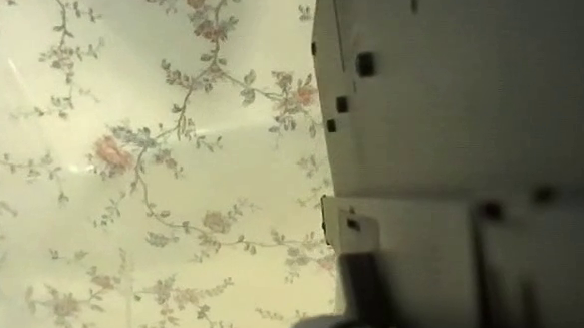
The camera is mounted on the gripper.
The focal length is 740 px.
quick check: the surface at column 239, row 15 or the surface at column 8, row 259 closer to cam? Use a full sentence.
Depth-wise, of the surface at column 239, row 15 and the surface at column 8, row 259, the nearer is the surface at column 239, row 15.

How far from the camera would you say the surface at column 56, row 110 is in inches? Use a full sentence.
The distance from the camera to the surface at column 56, row 110 is 24.2in.

Could you check which is nearer to the camera, the surface at column 51, row 157 or the surface at column 367, row 317? Use a full sentence.
Depth-wise, of the surface at column 51, row 157 and the surface at column 367, row 317, the nearer is the surface at column 367, row 317.

